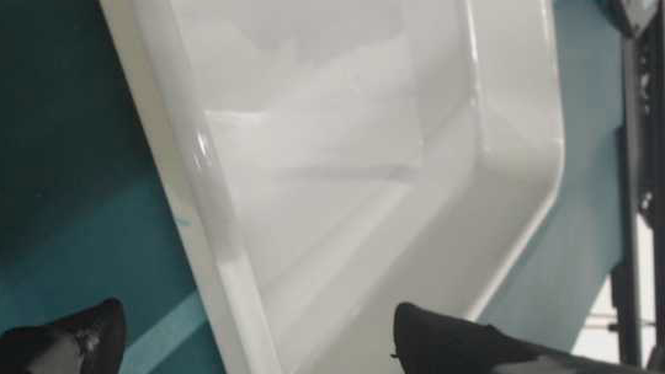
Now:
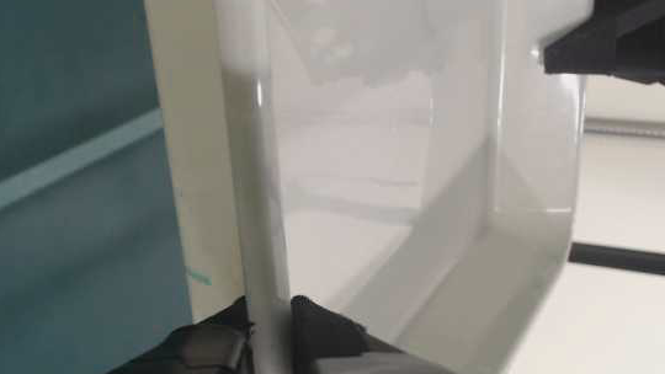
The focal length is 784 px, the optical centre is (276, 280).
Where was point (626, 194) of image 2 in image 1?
out of view
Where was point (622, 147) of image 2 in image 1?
out of view
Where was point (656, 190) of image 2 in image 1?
out of view
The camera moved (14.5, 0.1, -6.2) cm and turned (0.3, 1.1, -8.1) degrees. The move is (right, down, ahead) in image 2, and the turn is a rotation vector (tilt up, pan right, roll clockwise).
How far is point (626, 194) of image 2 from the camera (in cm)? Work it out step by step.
Match in image 1: out of view, so can't triangulate
Depth ≈ 122.0 cm
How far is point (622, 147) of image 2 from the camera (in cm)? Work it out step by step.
Match in image 1: out of view, so can't triangulate
Depth ≈ 120.5 cm
